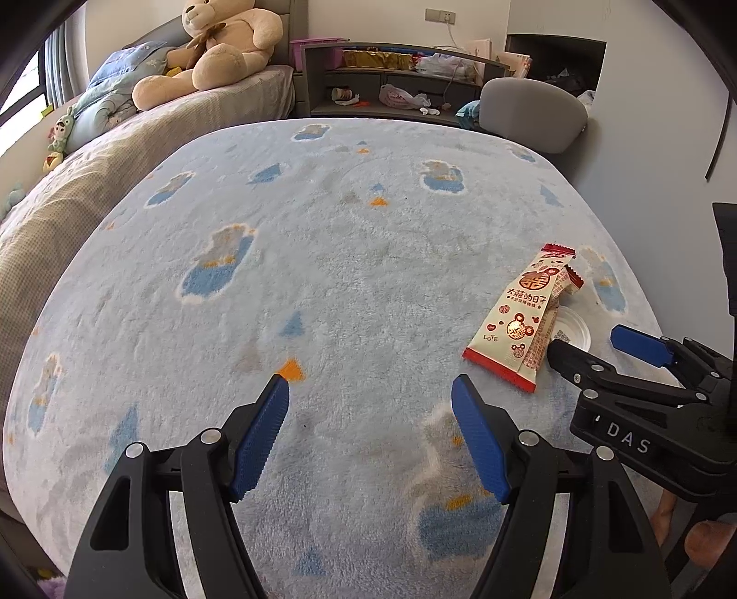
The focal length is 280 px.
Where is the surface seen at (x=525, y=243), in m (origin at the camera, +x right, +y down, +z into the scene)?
(0.139, -0.064, 0.222)

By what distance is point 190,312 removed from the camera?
0.551 feet

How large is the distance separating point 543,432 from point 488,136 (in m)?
0.492

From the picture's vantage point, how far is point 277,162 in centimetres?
30.0

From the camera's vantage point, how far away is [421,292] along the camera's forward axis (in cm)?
18.3

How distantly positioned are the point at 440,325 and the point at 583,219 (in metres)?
0.275

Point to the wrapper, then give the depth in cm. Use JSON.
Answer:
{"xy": [523, 323], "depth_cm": 14.9}

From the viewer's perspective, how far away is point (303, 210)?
0.768 feet

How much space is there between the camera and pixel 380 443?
0.127m

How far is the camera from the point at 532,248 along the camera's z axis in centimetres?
21.9

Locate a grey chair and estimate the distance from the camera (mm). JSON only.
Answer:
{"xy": [535, 113], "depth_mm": 541}

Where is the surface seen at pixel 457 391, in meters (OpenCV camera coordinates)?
(0.038, 0.033, 0.115)

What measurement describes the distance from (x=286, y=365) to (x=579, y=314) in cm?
21.3

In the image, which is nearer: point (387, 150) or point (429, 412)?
point (429, 412)

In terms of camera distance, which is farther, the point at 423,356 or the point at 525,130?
the point at 525,130

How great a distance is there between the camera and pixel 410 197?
252 mm

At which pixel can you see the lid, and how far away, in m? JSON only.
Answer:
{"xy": [574, 330], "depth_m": 0.161}

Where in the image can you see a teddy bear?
(217, 46)

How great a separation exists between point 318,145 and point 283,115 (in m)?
1.037

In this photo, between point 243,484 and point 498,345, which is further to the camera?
point 498,345

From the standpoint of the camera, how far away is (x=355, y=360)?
15.3 centimetres
